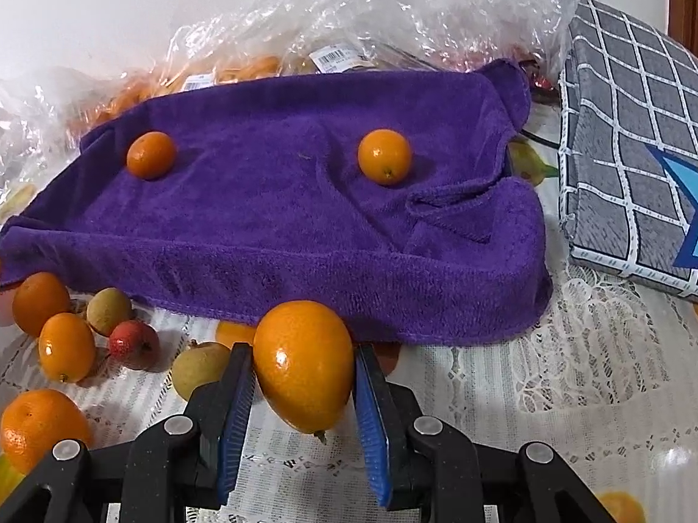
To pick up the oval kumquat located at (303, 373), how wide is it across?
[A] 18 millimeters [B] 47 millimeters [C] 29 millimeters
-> [C] 29 millimeters
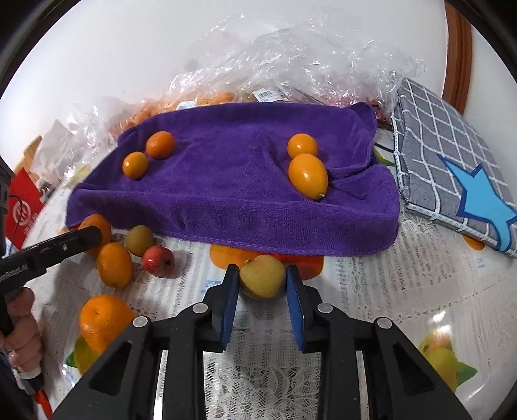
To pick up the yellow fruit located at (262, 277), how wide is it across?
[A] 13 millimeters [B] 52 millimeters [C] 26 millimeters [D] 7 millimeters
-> [C] 26 millimeters
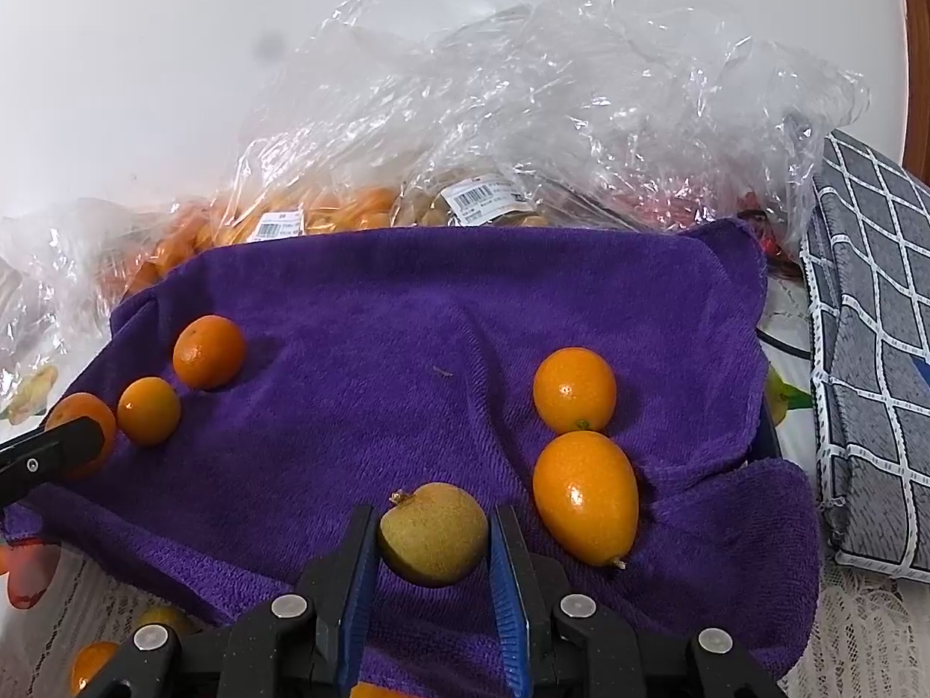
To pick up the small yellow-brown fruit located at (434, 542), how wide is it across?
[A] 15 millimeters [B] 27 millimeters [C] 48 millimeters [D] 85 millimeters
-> [B] 27 millimeters
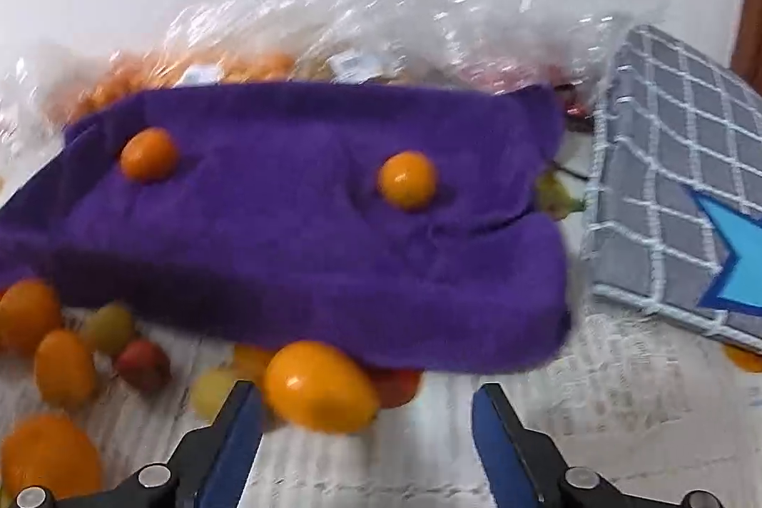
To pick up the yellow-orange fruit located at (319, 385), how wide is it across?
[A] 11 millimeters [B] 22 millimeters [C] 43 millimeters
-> [C] 43 millimeters
